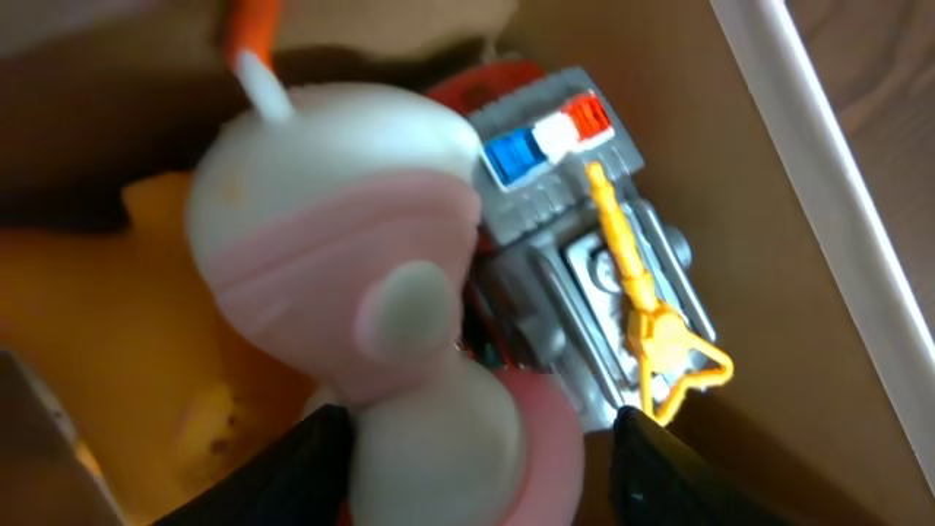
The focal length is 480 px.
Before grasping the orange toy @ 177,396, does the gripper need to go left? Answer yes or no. yes
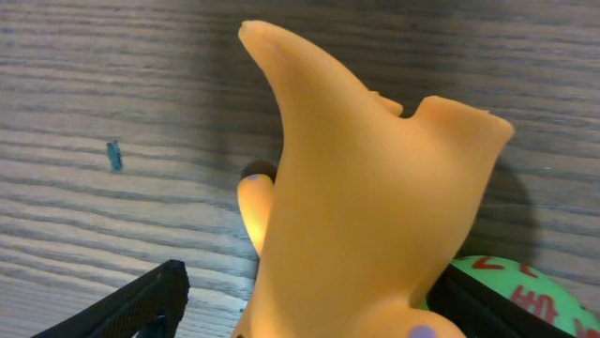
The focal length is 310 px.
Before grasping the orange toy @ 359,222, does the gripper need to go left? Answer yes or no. no
